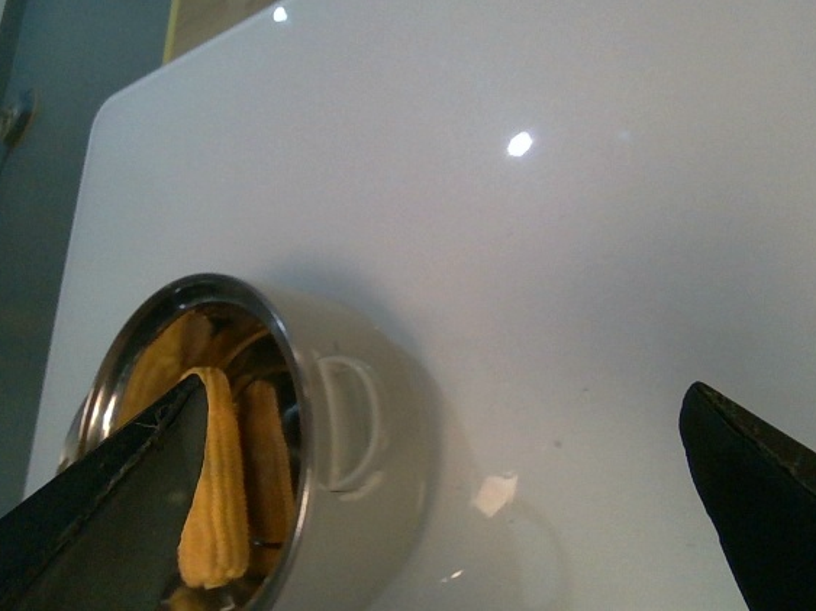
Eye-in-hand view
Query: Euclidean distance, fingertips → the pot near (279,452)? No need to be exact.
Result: approximately 35 centimetres
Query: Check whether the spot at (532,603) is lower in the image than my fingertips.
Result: yes
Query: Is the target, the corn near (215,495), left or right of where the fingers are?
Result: left
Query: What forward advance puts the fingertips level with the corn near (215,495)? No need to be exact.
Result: approximately 17 centimetres
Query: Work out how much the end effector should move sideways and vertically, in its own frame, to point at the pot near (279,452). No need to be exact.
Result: left by 9 centimetres / down by 25 centimetres
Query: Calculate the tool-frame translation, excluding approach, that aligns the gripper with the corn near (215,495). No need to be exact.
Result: left by 12 centimetres / down by 24 centimetres
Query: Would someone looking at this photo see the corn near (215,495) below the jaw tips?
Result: yes
